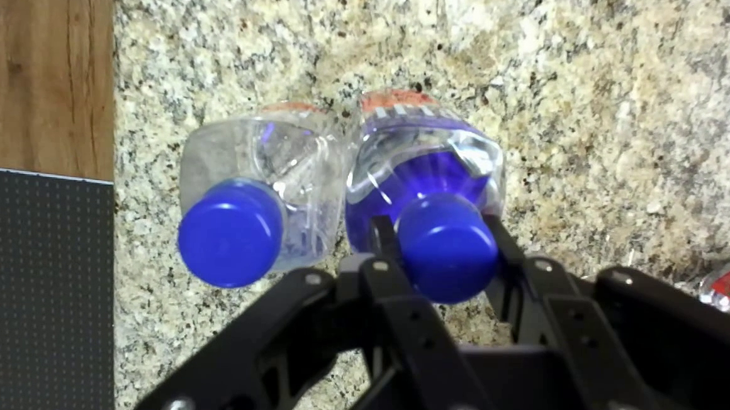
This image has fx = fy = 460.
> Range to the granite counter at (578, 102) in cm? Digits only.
30.8
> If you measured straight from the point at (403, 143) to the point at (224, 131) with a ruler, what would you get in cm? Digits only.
6.6
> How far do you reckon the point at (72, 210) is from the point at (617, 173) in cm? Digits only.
128.4
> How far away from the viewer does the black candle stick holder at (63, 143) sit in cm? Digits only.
not in this picture
